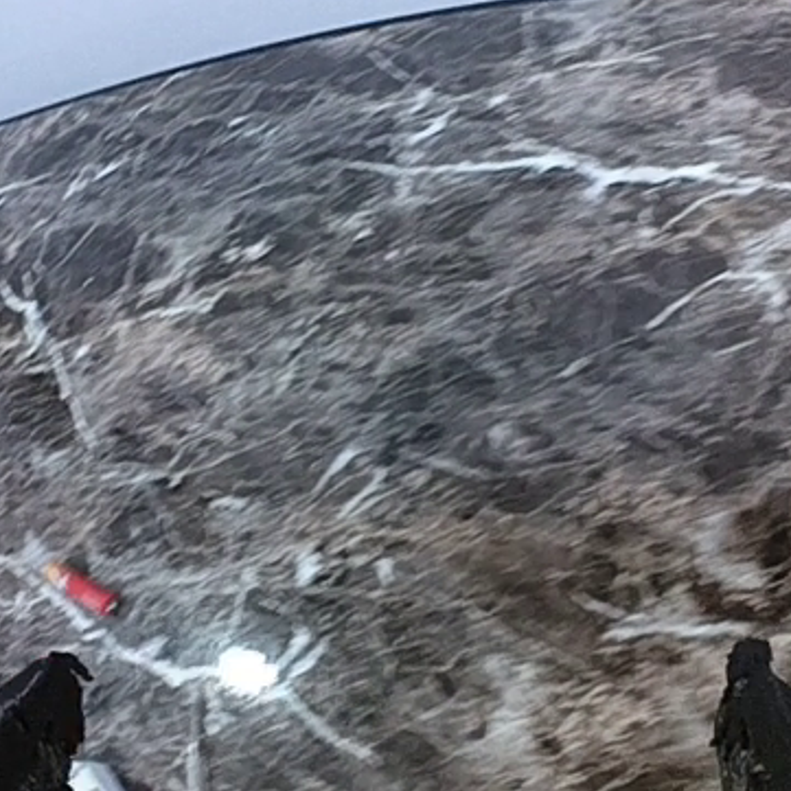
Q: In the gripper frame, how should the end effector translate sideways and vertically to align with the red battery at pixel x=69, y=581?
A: You'd move 14.2 centimeters left and 13.4 centimeters down.
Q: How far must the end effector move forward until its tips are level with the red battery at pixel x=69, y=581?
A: Estimated 15.5 centimeters.
